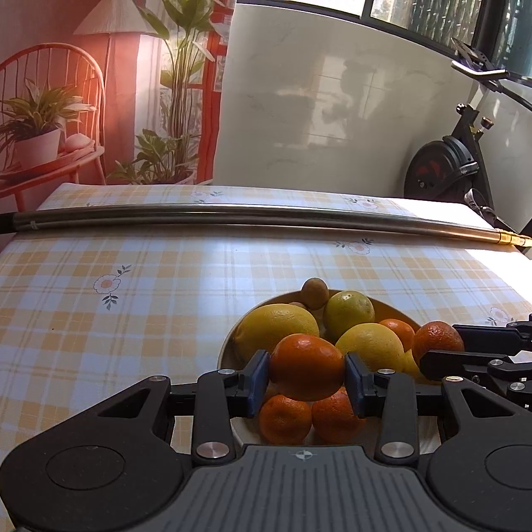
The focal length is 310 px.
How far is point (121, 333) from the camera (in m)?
0.247
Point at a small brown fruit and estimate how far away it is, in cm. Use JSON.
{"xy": [315, 292], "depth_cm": 27.8}
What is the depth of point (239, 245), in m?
0.385
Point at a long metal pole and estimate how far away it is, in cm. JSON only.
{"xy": [227, 218], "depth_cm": 40.2}
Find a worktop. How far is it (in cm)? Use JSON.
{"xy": [101, 302], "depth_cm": 26.7}
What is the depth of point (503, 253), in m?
0.525
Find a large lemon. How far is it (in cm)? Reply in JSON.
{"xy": [275, 327], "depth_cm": 22.0}
